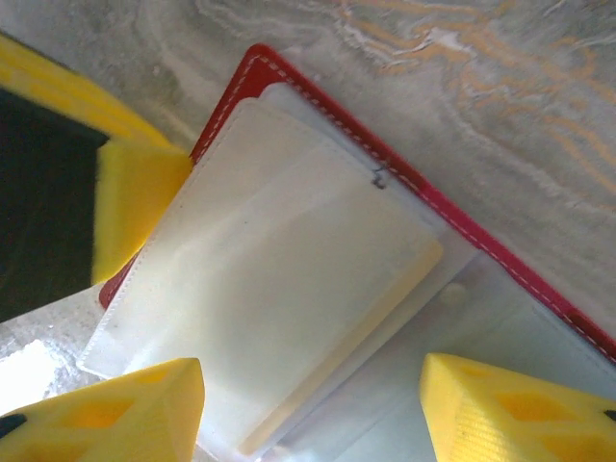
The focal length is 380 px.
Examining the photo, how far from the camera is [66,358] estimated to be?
157mm

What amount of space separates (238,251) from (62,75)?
0.07m

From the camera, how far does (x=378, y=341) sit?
0.321ft

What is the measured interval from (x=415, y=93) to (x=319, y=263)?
0.05 meters

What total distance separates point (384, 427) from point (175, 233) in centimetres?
8.0

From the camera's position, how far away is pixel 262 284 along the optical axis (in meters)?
0.10

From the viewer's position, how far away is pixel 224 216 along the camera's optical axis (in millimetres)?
102

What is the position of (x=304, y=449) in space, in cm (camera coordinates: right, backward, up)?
(-0.1, -11.2, -6.6)

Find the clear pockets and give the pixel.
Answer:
(290,279)

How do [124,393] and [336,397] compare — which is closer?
[124,393]

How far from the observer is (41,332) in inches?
6.34

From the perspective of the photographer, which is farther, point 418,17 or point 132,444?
point 418,17

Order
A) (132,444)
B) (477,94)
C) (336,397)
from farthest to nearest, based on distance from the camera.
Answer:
1. (336,397)
2. (477,94)
3. (132,444)

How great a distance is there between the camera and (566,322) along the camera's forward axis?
0.09 metres

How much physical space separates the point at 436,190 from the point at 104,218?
7.6 centimetres

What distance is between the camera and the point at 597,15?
0.07m

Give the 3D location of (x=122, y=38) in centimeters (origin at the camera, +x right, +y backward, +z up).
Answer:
(-5.9, -11.8, 6.2)

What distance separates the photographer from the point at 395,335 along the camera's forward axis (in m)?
0.10
